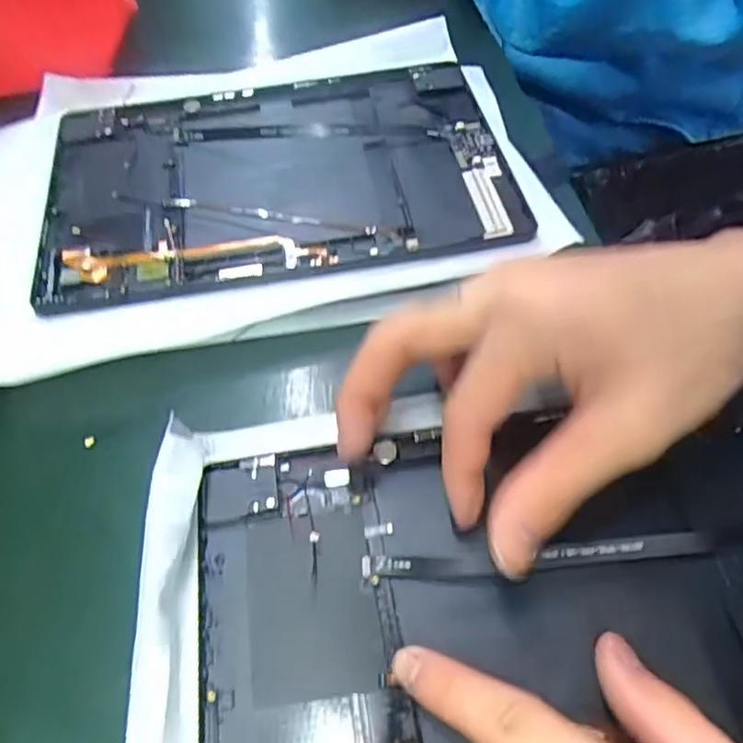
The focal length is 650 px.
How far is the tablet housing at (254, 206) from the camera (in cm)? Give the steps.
Opposite edges: (32, 280), (528, 206)
Real size ≈ 26.3 cm
Size in the image = √((528 - 32)² + (280 - 206)²) = 501 px
Depth = focal length · real size / size in the image = 650 · 26.3 / 501 = 34.1 cm
